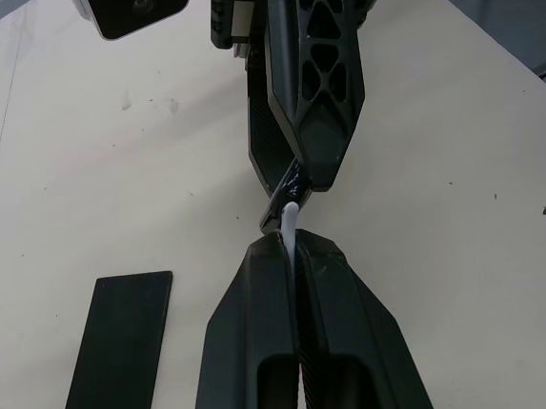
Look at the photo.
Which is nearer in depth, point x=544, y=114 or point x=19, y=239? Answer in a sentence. Point x=544, y=114 is closest.
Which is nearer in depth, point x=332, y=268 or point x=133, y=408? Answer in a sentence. Point x=332, y=268 is closest.
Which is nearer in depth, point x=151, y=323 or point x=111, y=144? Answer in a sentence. Point x=151, y=323 is closest.
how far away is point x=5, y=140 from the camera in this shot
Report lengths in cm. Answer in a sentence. That's 40.4 cm.
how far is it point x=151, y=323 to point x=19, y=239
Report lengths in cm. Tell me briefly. Just about 17.2 cm.
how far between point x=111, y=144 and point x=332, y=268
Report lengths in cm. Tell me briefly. Just about 29.6 cm.
